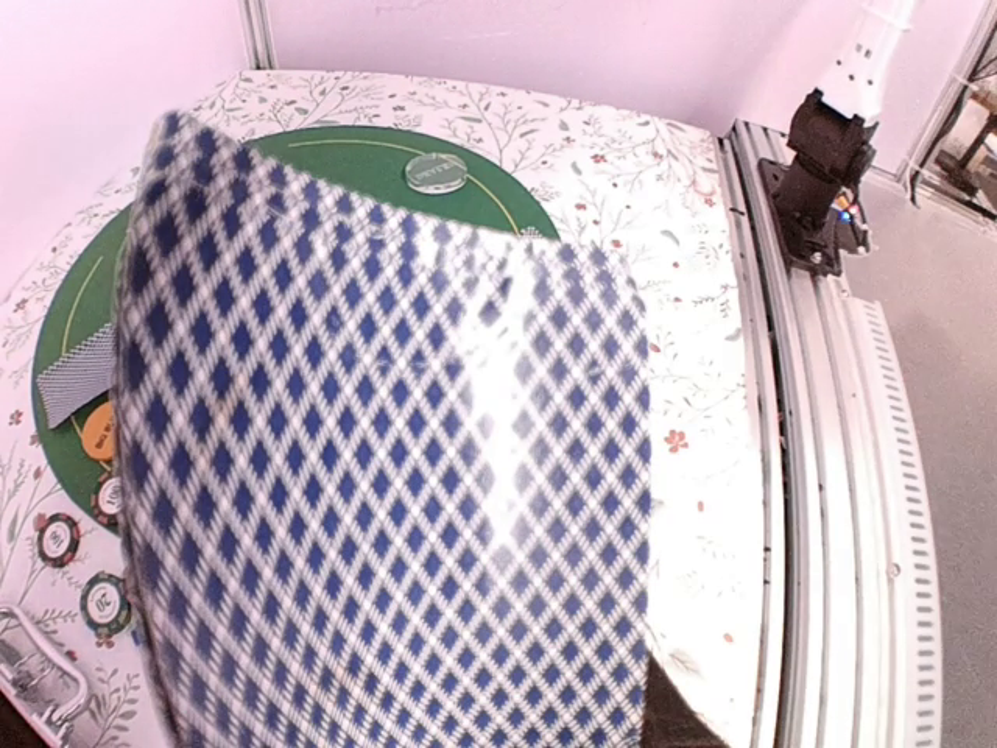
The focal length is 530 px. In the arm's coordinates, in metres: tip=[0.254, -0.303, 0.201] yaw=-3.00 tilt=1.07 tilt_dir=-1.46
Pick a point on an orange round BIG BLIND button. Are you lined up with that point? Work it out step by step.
Orange round BIG BLIND button: at (98, 429)
Spot straight below the gripper: (496, 636)
Gap right in the image ≈ -0.277 m
Gap up in the image ≈ 0.132 m
Image right, in the arm's axes = (cos(yaw), sin(yaw)) = (cos(-3.00), sin(-3.00)) = (-0.990, -0.141)
Image up, in the arm's axes = (-sin(yaw), cos(yaw)) = (0.141, -0.990)
Move = gap right × image right + gap up × image up = -0.277 × (-0.990, -0.141) + 0.132 × (0.141, -0.990) = (0.293, -0.092) m
Goal = tip + move = (0.254, -0.303) + (0.293, -0.092) = (0.547, -0.395) m
Distance to move = √(0.293² + (-0.092)²) = 0.307 m
Lined up (within 0.02 m)? 0.307 ≥ 0.02, so no
